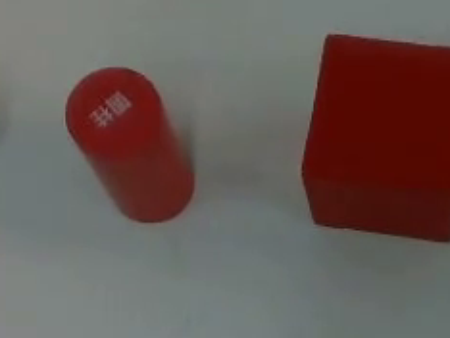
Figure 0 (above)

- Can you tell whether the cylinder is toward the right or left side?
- Left
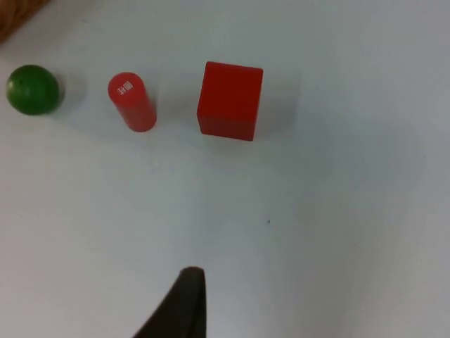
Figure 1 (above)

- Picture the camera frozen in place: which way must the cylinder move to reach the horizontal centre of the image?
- Right
